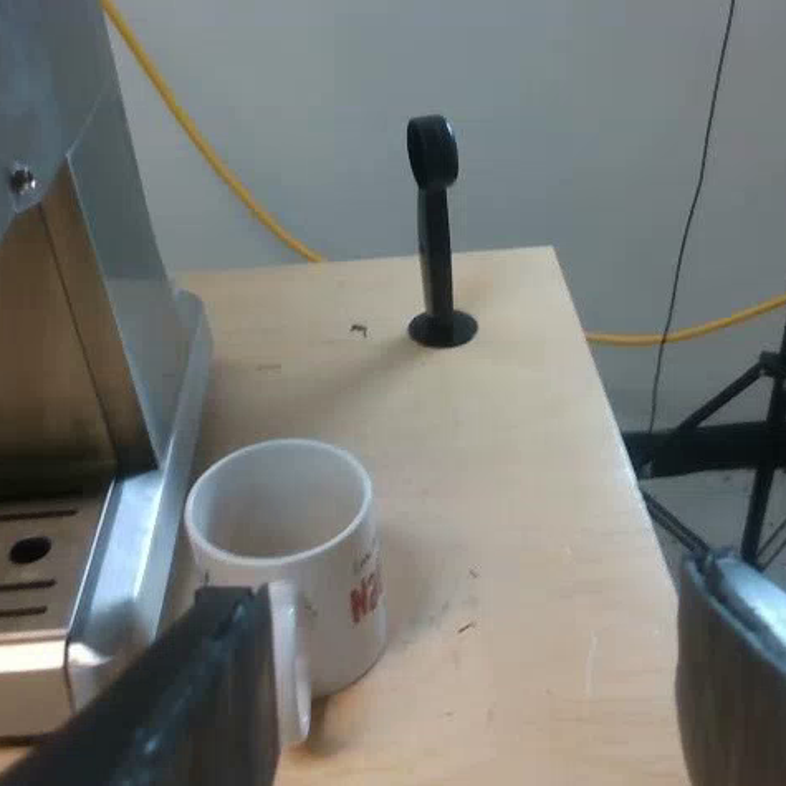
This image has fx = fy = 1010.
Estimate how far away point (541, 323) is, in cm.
73.2
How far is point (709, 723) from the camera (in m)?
0.113
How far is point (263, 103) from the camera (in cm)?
129.3
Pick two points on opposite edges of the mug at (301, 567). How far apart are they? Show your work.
True span ≈ 7.9 cm
Endpoints: (203, 582), (381, 555)
Apparent span = √((381 - 203)² + (582 - 555)²) = 180 px
